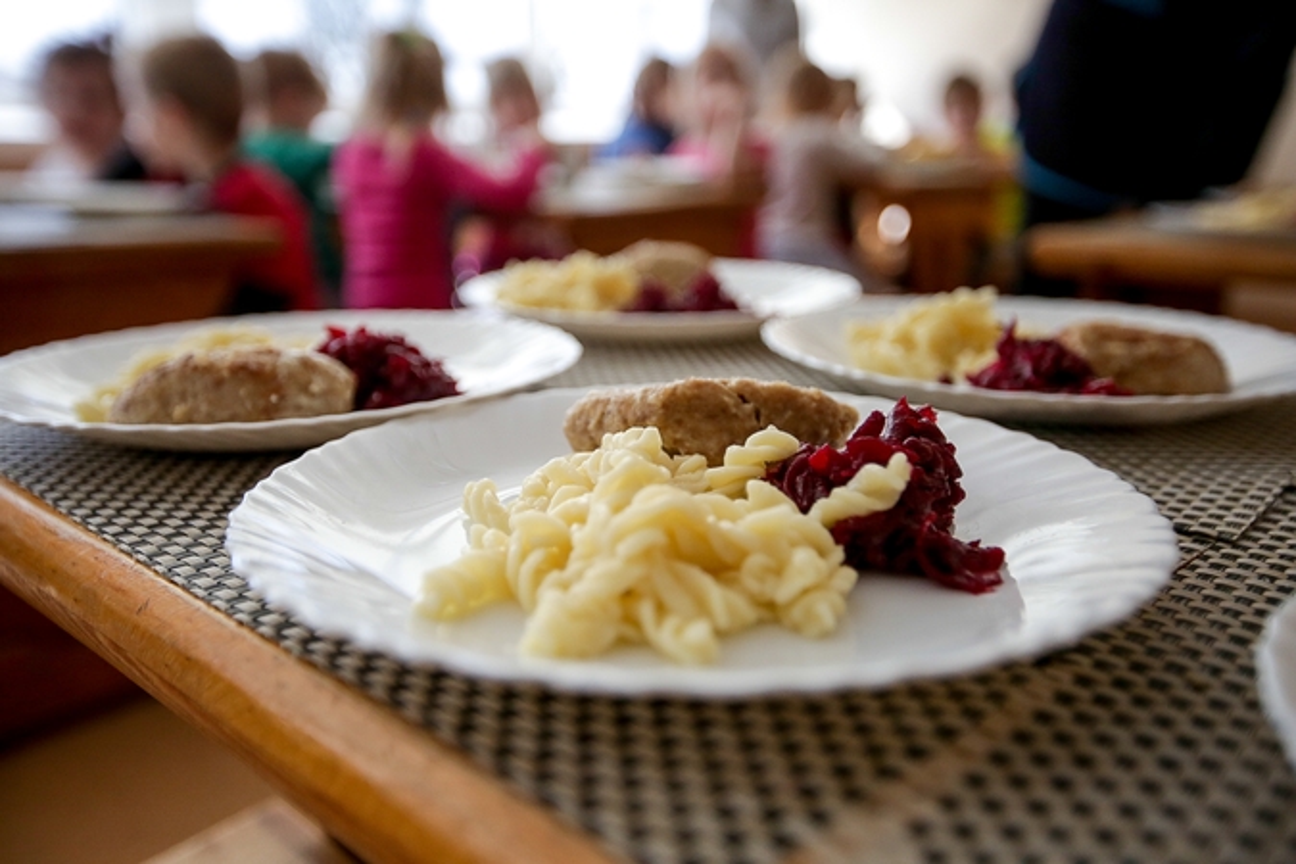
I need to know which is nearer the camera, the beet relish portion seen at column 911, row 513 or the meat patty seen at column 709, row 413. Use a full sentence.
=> Depth-wise, of the beet relish portion seen at column 911, row 513 and the meat patty seen at column 709, row 413, the nearer is the beet relish portion.
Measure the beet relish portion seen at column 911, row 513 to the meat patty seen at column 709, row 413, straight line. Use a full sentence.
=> From the beet relish portion seen at column 911, row 513 to the meat patty seen at column 709, row 413 it is 7.8 centimeters.
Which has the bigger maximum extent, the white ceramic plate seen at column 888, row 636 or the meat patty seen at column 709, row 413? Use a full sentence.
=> When sizing up the white ceramic plate seen at column 888, row 636 and the meat patty seen at column 709, row 413, the larger one is the white ceramic plate.
